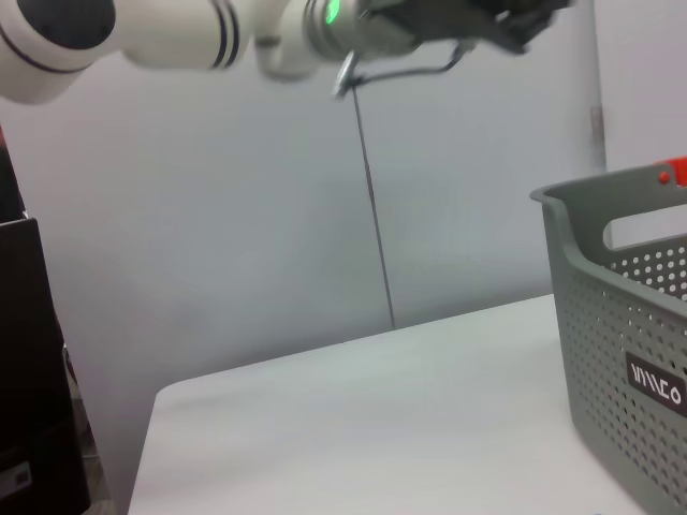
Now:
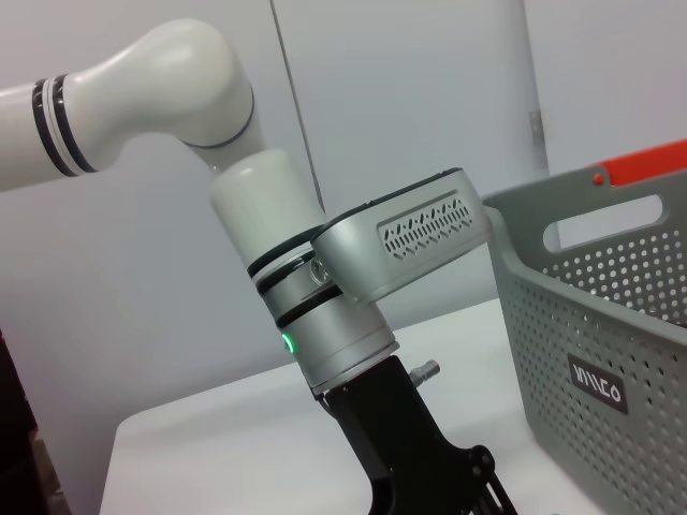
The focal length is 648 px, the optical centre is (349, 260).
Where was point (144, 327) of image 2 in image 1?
[189, 298]
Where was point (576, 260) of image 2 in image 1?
[635, 259]
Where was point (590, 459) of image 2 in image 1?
[640, 462]
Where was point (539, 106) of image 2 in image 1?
[602, 102]
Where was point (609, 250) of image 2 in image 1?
[669, 252]
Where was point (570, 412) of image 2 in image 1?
[623, 413]
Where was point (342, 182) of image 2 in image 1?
[394, 168]
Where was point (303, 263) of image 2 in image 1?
moved
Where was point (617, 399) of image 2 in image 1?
[677, 401]
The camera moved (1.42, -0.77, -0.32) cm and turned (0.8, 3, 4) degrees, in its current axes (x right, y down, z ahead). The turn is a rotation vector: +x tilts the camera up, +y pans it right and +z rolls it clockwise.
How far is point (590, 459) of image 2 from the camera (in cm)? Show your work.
In image 1: (640, 462)
Lens distortion: small
With the camera's turn undone = (640, 462) rotated by (-0.8, -3, -4) degrees = (615, 448)
Parallax in x = 615 - 590 = 25 px
Pixels from centre = 615 - 349 = 266 px
Depth = (focal length * move right - pixels from centre * move ahead) / parallax = (648 * 1.42 - 266 * (-0.32)) / 25 = (920.16 - (-85.12)) / 25 = 1005.28 / 25 = 40.2 cm
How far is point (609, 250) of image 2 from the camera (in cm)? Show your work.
In image 1: (669, 252)
Lens distortion: small
With the camera's turn undone = (669, 252) rotated by (-0.8, -3, -4) degrees = (627, 241)
Parallax in x = 627 - 609 = 18 px
Pixels from centre = 627 - 349 = 278 px
Depth = (focal length * move right - pixels from centre * move ahead) / parallax = (648 * 1.42 - 278 * (-0.32)) / 18 = (920.16 - (-88.96)) / 18 = 1009.12 / 18 = 56.1 cm
